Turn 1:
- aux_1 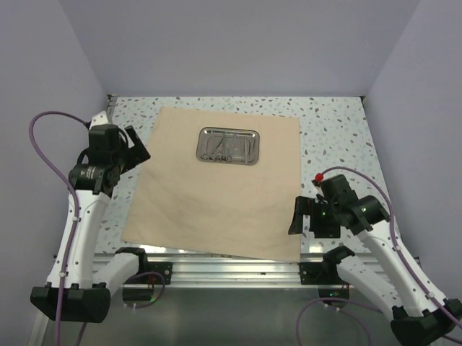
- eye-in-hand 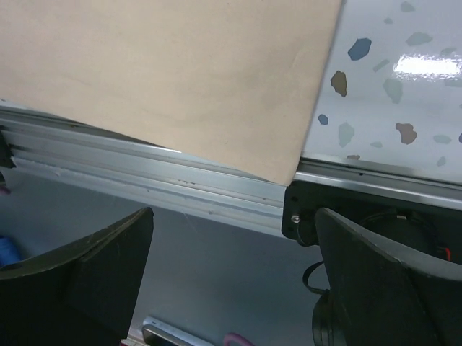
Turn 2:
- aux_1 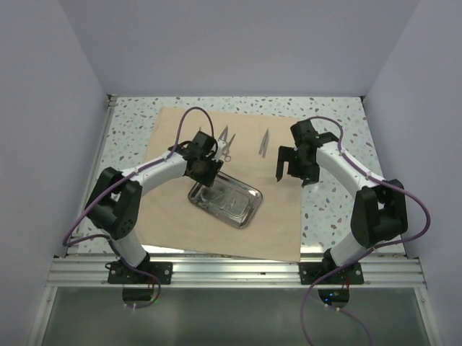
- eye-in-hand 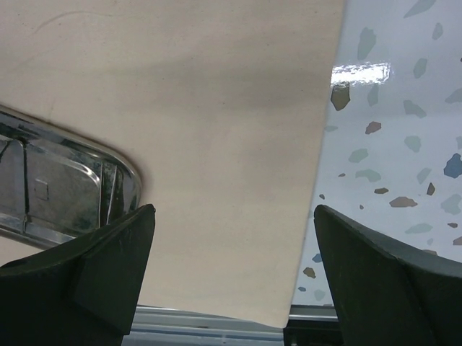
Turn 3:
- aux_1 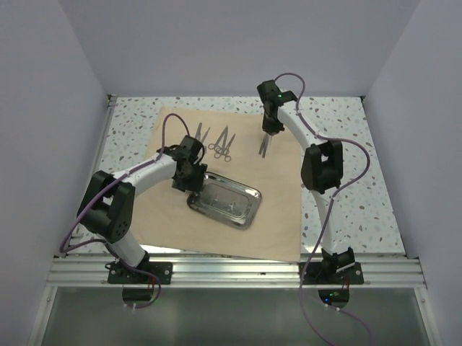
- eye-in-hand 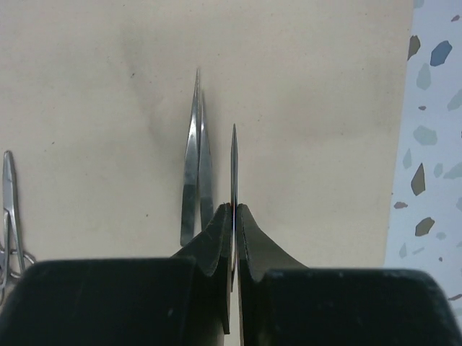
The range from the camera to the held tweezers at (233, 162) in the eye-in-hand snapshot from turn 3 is 20 centimetres.
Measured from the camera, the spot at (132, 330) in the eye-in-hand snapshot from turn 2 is 42 centimetres away.
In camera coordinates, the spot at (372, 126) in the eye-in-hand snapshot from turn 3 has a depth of 20 centimetres.
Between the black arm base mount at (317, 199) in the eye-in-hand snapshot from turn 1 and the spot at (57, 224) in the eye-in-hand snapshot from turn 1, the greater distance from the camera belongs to the spot at (57, 224) in the eye-in-hand snapshot from turn 1.
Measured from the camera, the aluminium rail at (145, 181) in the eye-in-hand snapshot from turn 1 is 35 centimetres away.
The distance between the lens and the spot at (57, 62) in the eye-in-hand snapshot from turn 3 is 17 centimetres.
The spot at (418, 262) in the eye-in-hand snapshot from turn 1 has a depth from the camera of 7 centimetres.
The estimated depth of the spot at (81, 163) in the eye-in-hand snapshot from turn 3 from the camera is 19 centimetres.
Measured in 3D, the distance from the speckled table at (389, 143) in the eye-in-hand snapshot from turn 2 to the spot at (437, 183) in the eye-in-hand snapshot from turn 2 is 5 centimetres.
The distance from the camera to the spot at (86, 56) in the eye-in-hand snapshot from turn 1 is 27 centimetres.
